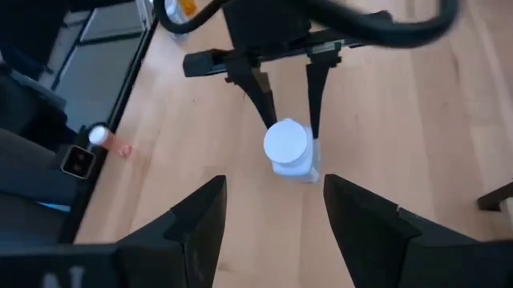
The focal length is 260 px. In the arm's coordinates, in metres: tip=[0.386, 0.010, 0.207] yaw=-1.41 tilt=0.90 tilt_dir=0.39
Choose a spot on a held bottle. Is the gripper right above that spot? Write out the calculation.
Held bottle: pixel (290, 150)
Where the gripper would land: (317, 248)
Error right in the image ≈ -0.007 m
Error up in the image ≈ 0.064 m
Image right, in the arm's axes = (cos(yaw), sin(yaw)) = (cos(-1.41), sin(-1.41)) = (0.160, -0.987)
Image up, in the arm's axes = (-sin(yaw), cos(yaw)) = (0.987, 0.160)
Move = error right · image right + error up · image up = -0.007 · (0.160, -0.987) + 0.064 · (0.987, 0.160) = (0.062, 0.017) m
Target = tip + move = (0.386, 0.010) + (0.062, 0.017) = (0.448, 0.027) m
Distance to move = √(0.062² + 0.017²) = 0.064 m
Lined up (within 0.02 m)? 0.064 ≥ 0.02, so no
